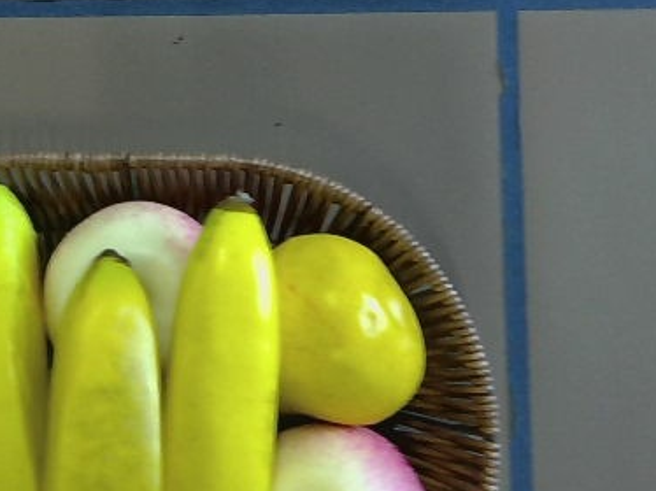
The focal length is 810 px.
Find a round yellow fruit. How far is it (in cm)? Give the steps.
Pixel: (353, 349)
Edge pixels: (347, 239), (354, 423)
Size in the image = sqrt((354 - 347)**2 + (423 - 239)**2) = 184 px
Physical size ~ 7.1 cm
Distance from the camera = focal length * physical size / size in the image = 810 * 7.1 / 184 = 31.3 cm
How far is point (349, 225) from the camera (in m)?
0.35
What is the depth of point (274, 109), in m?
0.40
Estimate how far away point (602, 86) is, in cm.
38.2
